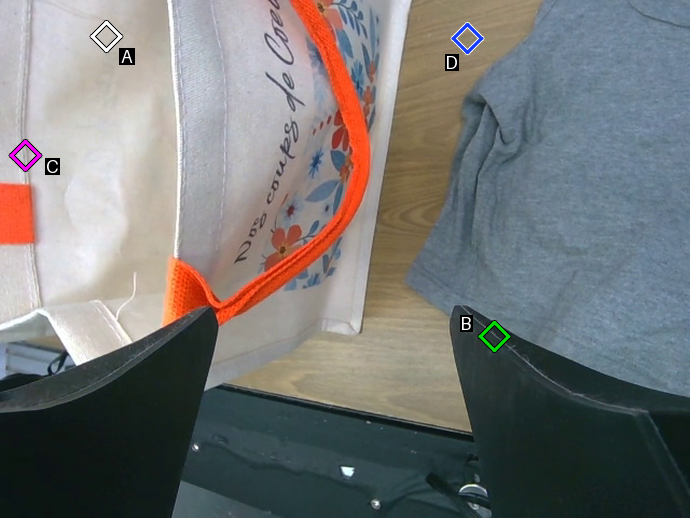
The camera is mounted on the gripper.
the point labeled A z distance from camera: 30.3 centimeters
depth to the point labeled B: 11.1 centimeters
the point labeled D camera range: 36.3 centimeters
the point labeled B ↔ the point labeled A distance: 34.0 centimeters
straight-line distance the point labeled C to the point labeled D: 35.1 centimeters
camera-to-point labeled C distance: 27.9 centimeters
